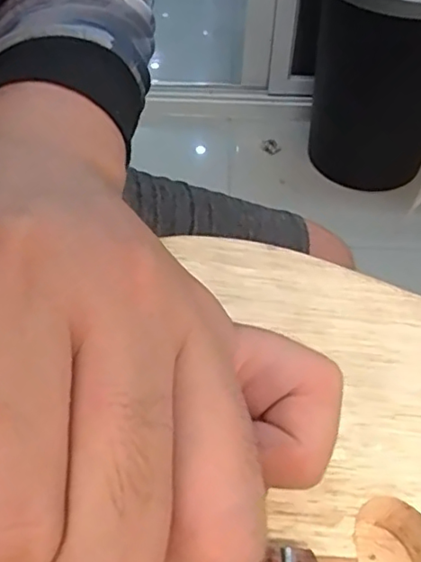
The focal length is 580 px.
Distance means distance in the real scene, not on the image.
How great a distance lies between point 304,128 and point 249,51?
274 mm

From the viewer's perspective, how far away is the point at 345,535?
0.159 m

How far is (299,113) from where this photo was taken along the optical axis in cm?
154.3

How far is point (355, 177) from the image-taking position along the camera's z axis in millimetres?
1433

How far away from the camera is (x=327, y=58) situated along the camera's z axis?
1.289 meters

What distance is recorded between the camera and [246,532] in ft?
0.371

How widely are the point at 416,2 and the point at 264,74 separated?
0.595m

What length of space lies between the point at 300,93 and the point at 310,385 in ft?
4.823

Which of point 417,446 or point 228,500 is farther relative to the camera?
point 417,446

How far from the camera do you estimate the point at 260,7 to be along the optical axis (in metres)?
1.447

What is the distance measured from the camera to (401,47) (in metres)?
1.096

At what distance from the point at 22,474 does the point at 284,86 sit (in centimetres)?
156.6

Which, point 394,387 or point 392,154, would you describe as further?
point 392,154

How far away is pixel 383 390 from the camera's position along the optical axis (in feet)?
0.609

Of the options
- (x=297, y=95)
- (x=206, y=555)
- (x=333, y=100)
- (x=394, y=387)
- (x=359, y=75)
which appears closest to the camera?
(x=206, y=555)

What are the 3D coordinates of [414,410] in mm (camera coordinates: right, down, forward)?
(63, 39, 183)

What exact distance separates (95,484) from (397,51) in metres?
1.185

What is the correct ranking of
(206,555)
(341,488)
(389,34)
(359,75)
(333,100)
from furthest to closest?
(333,100) > (359,75) > (389,34) > (341,488) > (206,555)

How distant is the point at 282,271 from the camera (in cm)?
21.7

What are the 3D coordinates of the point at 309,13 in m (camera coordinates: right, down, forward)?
(0.228, -0.617, 1.289)

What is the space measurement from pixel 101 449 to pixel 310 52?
55.53 inches

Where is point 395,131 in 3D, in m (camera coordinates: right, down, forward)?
(0.413, -0.336, 1.271)

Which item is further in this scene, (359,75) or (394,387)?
(359,75)
